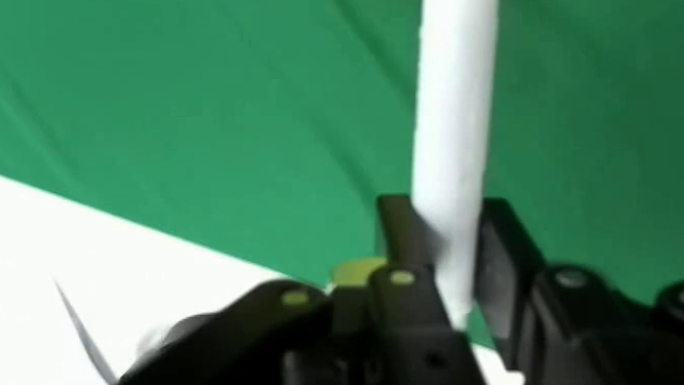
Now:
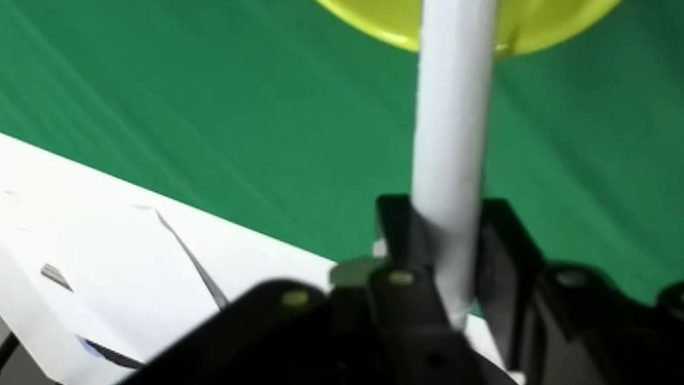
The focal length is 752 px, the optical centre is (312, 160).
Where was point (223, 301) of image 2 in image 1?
[78, 325]
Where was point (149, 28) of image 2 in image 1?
[61, 9]
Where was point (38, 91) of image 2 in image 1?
out of view
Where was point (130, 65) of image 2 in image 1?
[34, 48]
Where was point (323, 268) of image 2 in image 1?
[192, 271]
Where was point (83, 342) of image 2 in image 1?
out of view
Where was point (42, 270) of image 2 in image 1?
out of view
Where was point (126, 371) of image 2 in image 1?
out of view
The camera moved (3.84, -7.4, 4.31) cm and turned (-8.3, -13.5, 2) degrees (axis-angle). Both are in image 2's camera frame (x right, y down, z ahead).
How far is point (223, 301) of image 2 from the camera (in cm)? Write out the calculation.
Match in image 1: (78, 325)
Lens distortion: small
With the camera's turn undone = (78, 325) rotated by (8.3, 13.5, -2) degrees = (269, 213)
Disparity in y = 213 - 301 = -88 px
Pixels from centre = 213 - 160 = 53 px
Depth = (focal length * move down - pixels from centre * move ahead) / disparity = (752 * (-7.4) - 53 * 4.31) / (-88) = (-5564.8 - 228.43) / (-88) = -5793.23 / (-88) = 65.8 cm
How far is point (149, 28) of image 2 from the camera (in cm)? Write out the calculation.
Match in image 1: (61, 9)
Lens distortion: small
With the camera's turn undone = (61, 9) rotated by (8.3, 13.5, -2) degrees = (234, -92)
Disparity in y = -92 - 28 = -120 px
Pixels from centre = -92 - 160 = -252 px
Depth = (focal length * move down - pixels from centre * move ahead) / disparity = (752 * (-7.4) - (-252) * 4.31) / (-120) = (-5564.8 - (-1086.12)) / (-120) = -4478.68 / (-120) = 37.3 cm
